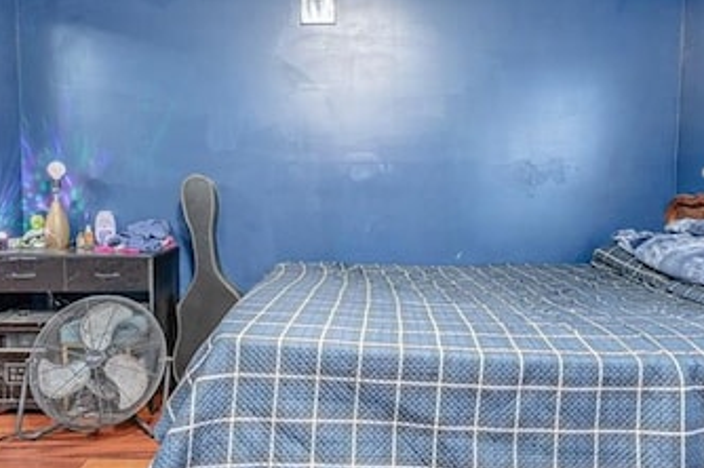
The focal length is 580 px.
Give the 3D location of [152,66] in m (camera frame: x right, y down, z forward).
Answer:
(-1.16, -0.98, 3.36)

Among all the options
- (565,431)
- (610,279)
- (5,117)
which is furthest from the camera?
(5,117)

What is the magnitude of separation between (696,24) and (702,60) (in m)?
0.23

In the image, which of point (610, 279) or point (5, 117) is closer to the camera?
point (610, 279)

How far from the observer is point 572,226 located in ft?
11.3

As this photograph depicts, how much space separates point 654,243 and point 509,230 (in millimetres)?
970

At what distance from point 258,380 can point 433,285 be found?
125 cm

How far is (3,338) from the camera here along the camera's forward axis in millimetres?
2839

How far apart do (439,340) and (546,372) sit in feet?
0.95

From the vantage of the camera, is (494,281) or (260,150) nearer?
(494,281)

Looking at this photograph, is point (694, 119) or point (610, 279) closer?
point (610, 279)

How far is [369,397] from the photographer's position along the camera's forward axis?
149 cm

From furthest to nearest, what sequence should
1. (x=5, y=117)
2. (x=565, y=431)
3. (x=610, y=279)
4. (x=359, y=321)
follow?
(x=5, y=117), (x=610, y=279), (x=359, y=321), (x=565, y=431)

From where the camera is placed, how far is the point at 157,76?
132 inches

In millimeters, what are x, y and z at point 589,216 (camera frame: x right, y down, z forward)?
(1419, -109, 3449)

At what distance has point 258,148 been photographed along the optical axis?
3.41m

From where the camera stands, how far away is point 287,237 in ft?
11.4

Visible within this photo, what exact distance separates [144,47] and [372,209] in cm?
163

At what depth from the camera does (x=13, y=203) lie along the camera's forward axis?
3315 mm

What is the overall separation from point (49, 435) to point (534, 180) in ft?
9.33

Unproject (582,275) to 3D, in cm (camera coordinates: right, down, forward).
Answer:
(113, 20, 282)

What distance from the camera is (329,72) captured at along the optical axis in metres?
3.37

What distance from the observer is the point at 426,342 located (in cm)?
159
